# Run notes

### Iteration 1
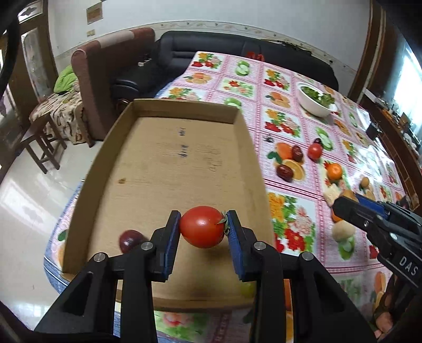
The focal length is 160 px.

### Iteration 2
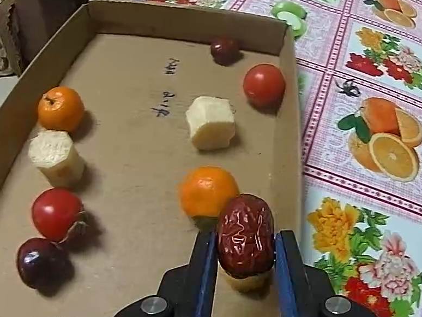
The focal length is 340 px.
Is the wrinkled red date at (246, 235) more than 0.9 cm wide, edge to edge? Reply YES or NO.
YES
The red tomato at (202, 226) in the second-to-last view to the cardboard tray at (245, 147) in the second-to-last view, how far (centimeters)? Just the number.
16.9
